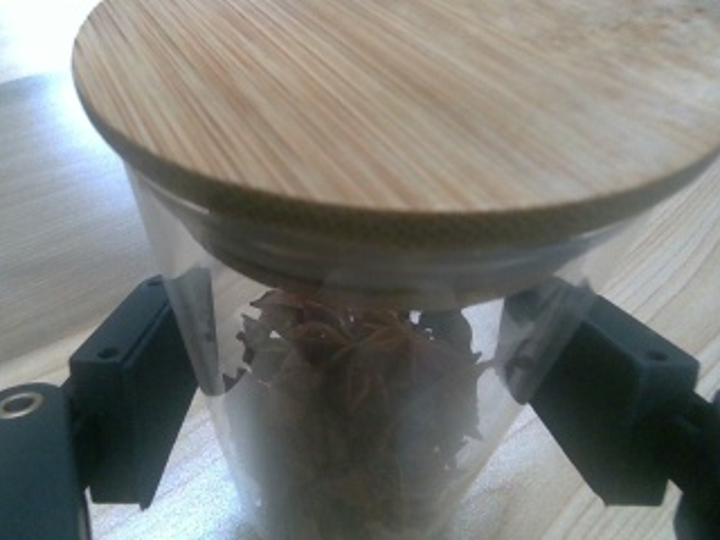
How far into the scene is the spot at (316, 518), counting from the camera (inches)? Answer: 3 inches
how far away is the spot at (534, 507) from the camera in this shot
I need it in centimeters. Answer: 14 centimeters
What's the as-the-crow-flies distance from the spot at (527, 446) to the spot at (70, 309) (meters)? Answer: 0.16 meters
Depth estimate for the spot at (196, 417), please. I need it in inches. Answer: 6 inches
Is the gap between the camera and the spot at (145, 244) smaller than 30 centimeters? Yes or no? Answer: Yes
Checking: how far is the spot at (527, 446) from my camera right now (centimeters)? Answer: 15 centimeters
